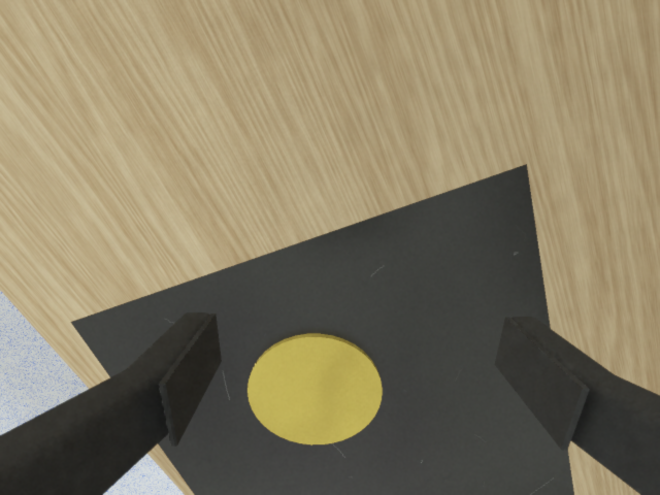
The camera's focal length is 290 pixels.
Prompt: The surface at (51,203): how much farther than the surface at (189,12)?
(A) 1.5 cm
(B) 2.9 cm
(C) 0.8 cm
(D) 5.7 cm
Response: B

Prompt: The surface at (135,482): how much farther than the coaster @ (315,389)?
(A) 36.7 cm
(B) 225.9 cm
(C) 123.3 cm
(D) 67.3 cm
Response: C

Prompt: Please give distance of the surface at (8,238) from the coaster @ (315,389).
(A) 36.9 cm
(B) 22.5 cm
Response: B

Prompt: Give the depth of the surface at (504,236) relative to the camera.
(A) 39.3 cm
(B) 18.4 cm
Response: B

Prompt: State how much farther from the camera the surface at (8,238) is than the surface at (399,86).
(A) 3.7 cm
(B) 2.6 cm
Response: B

